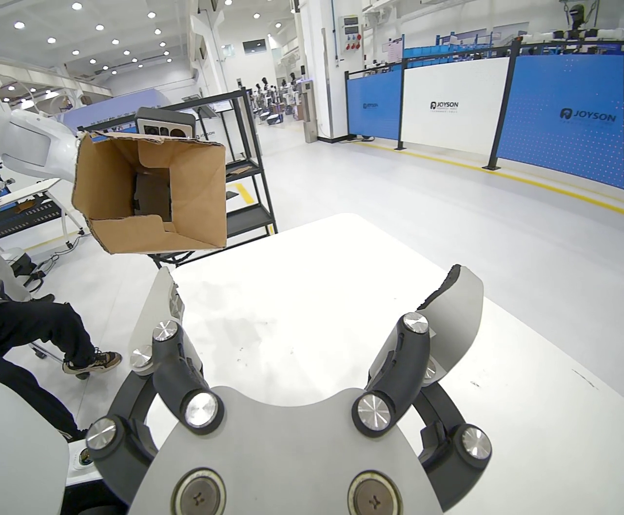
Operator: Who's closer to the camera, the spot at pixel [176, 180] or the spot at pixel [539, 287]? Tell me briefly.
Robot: The spot at pixel [176, 180].
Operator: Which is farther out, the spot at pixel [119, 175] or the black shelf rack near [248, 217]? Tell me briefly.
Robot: The black shelf rack near [248, 217] is farther.
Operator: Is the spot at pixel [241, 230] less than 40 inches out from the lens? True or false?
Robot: false
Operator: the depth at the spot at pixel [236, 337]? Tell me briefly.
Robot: Maybe 17.5 inches.
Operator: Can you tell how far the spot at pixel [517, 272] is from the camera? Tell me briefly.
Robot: It's 50.8 inches away.
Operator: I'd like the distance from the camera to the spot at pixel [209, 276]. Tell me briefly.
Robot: Its depth is about 24.4 inches.
